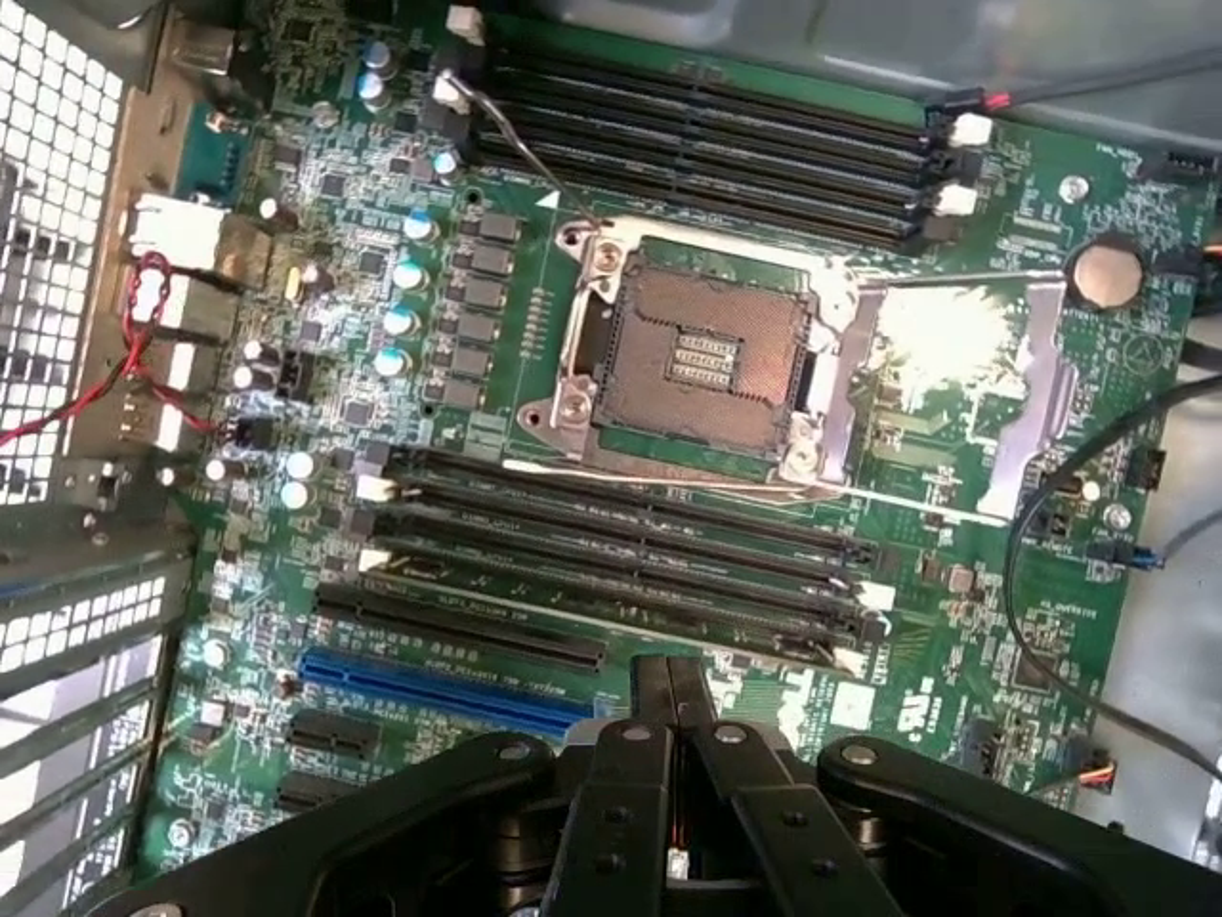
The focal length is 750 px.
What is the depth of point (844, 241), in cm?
22.7
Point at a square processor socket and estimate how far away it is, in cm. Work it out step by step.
Pixel: (697, 363)
Endpoints: (613, 338), (796, 379)
Size in pixels = √((796 - 613)² + (379 - 338)²) = 188 px
Actual size ≈ 5.6 cm
Depth = focal length × actual size / size in pixels = 750 × 5.6 / 188 = 22.3 cm
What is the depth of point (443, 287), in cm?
23.0
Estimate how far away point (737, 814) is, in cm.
8.6
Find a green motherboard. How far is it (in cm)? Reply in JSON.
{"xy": [955, 629], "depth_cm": 23.0}
